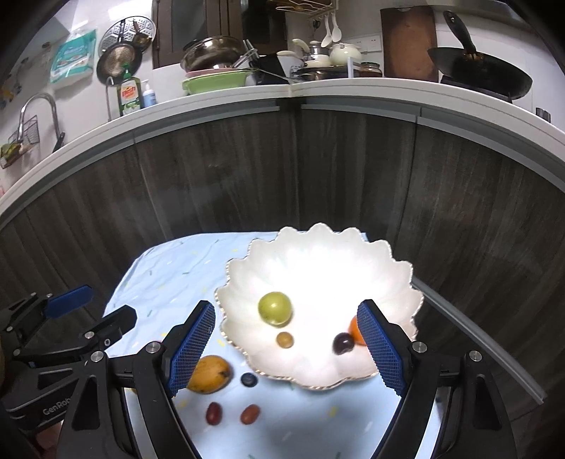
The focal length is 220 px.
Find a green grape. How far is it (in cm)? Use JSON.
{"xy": [275, 308], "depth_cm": 28.2}
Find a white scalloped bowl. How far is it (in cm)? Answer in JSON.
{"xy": [326, 271], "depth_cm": 38.0}
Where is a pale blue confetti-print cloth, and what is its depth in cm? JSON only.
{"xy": [344, 421], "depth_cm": 18.4}
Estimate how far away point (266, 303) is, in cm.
28.6
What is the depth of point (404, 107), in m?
0.29
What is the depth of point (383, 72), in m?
0.68
